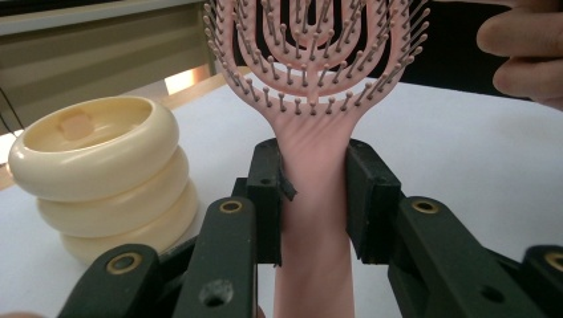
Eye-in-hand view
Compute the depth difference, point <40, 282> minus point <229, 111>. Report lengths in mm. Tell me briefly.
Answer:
Something like -218 millimeters.
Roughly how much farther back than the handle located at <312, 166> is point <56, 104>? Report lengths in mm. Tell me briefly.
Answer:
Estimated 1171 millimeters.
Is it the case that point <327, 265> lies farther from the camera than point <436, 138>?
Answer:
nope
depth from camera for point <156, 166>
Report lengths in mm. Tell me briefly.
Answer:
Estimated at 190 millimeters.
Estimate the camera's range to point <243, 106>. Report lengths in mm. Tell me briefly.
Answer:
Approximately 437 millimeters.
